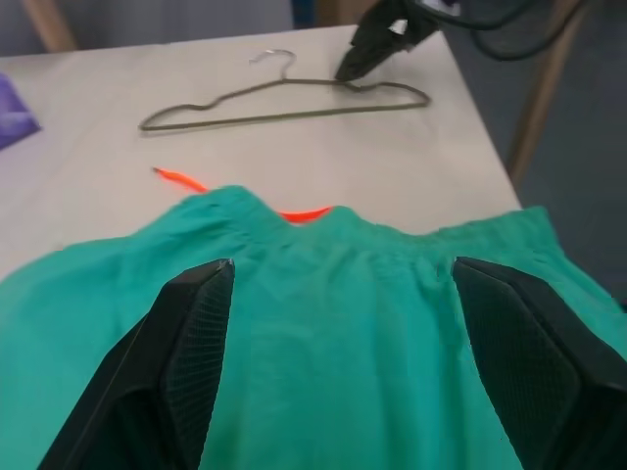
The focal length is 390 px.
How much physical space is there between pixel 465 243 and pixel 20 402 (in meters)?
0.23

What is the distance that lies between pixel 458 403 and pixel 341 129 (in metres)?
0.25

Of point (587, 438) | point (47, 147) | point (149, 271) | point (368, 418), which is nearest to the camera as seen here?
point (587, 438)

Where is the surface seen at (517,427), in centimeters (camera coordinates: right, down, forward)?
(3.9, 3.7, 7.4)

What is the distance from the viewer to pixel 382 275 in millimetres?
203

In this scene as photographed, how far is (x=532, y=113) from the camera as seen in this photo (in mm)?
643

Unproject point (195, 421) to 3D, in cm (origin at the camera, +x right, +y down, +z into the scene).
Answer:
(-2.2, 3.5, 7.2)

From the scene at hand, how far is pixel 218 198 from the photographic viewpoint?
25.4 centimetres

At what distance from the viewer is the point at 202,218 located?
0.24 meters

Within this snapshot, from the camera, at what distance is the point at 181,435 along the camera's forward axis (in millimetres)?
65

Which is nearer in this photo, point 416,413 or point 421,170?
point 416,413

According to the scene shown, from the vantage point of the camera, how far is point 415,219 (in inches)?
9.97

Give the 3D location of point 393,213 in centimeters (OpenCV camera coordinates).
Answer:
(5.3, -1.5, 25.9)

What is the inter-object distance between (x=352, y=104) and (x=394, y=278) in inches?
8.90

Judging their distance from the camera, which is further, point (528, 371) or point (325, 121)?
point (325, 121)

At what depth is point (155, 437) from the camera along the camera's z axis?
0.06m

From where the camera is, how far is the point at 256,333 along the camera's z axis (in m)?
0.18

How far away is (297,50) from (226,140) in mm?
205

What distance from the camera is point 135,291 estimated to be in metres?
0.22

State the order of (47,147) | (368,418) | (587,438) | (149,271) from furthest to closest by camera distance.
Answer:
(47,147)
(149,271)
(368,418)
(587,438)

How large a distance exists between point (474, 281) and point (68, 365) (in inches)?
7.41

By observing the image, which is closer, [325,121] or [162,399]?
[162,399]

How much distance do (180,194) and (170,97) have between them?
187 millimetres
